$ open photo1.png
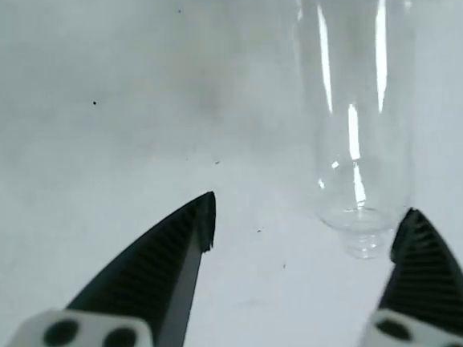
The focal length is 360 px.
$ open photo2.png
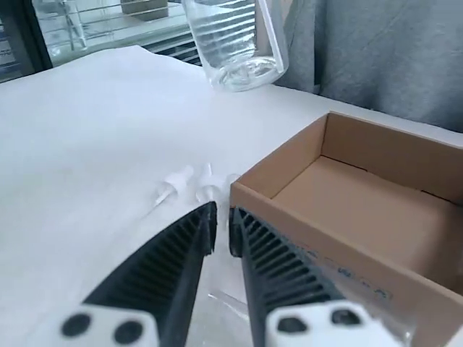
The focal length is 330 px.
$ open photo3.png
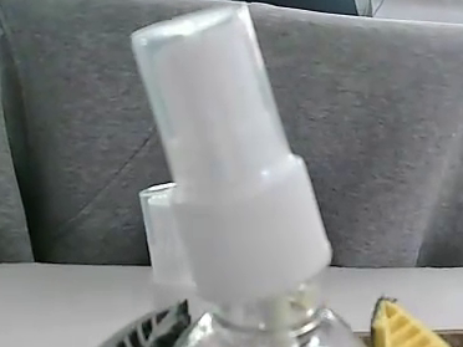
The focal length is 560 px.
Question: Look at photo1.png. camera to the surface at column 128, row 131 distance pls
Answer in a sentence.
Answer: Relative to the camera, the surface at column 128, row 131 sits at a depth of 159 mm.

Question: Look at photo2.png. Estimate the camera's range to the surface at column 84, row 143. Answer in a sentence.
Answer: The surface at column 84, row 143 has a depth from the camera of 431 mm.

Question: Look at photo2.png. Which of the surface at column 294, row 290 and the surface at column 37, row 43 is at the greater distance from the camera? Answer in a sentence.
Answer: Of the surface at column 294, row 290 and the surface at column 37, row 43, the one farther from the camera is the surface at column 37, row 43.

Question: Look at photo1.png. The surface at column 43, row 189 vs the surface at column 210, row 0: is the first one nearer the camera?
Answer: no

